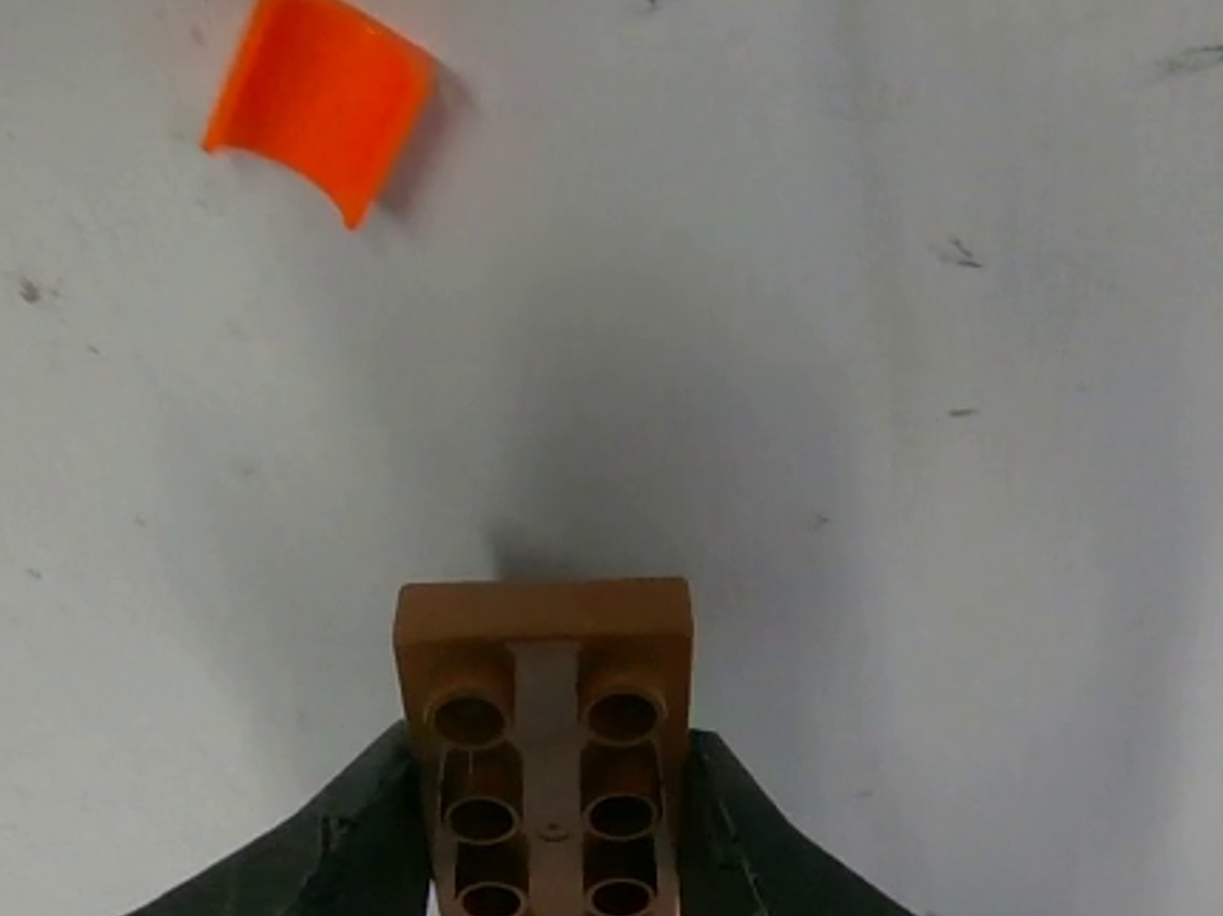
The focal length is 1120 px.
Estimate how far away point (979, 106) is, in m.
0.109
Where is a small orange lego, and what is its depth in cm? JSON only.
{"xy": [328, 89], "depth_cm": 10.2}
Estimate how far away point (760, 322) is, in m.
0.124
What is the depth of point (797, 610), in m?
0.152
